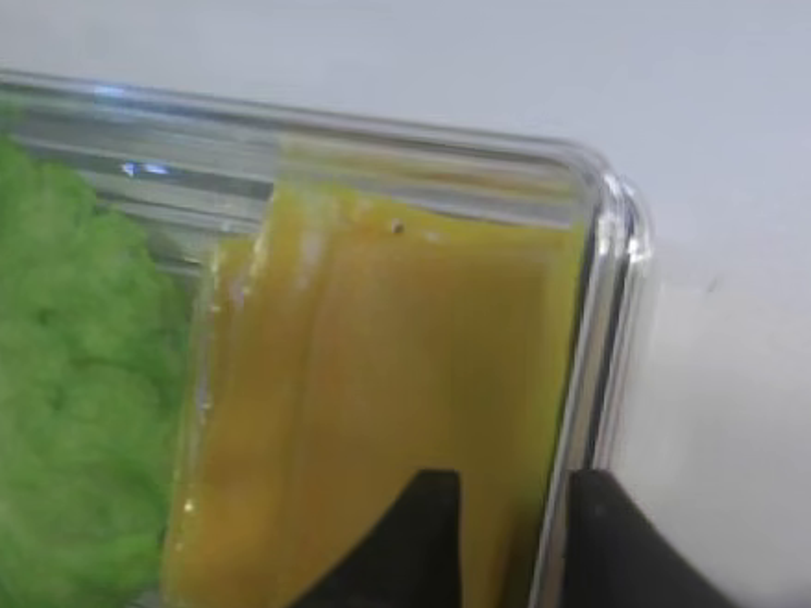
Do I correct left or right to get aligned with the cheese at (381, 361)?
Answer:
left
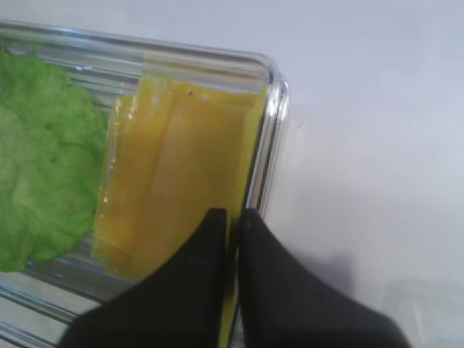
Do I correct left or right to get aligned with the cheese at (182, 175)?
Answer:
left
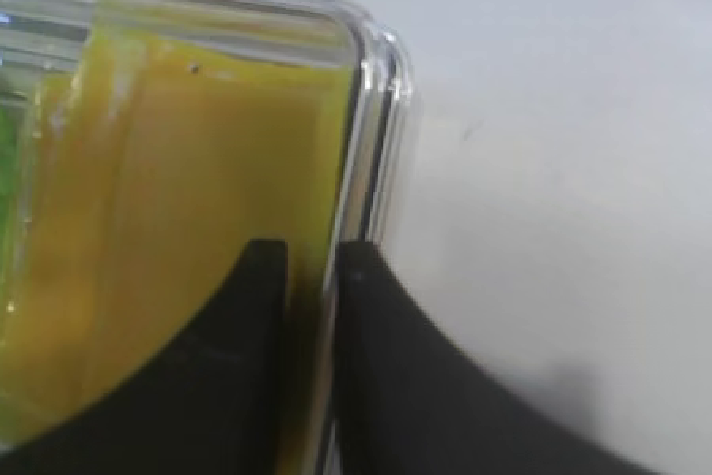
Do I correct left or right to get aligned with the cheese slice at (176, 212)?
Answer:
left
